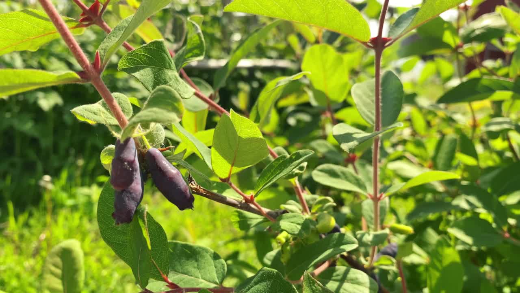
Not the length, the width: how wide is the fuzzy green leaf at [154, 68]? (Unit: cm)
~1.5 cm
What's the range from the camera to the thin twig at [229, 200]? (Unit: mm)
~238 mm
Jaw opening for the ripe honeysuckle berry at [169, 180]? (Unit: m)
~0.009 m
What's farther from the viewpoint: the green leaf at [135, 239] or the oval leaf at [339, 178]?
the oval leaf
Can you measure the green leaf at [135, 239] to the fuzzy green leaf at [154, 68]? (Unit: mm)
~61 mm
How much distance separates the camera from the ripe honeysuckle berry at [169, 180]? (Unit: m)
~0.198 m
